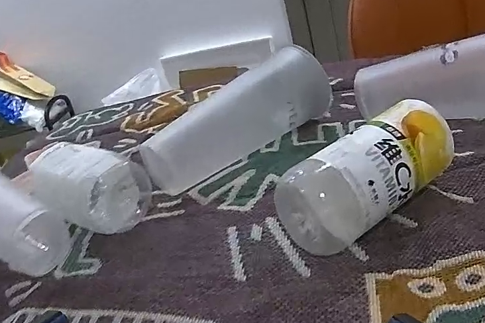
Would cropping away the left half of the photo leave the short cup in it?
Yes.
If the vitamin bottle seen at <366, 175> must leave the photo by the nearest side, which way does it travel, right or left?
Right.
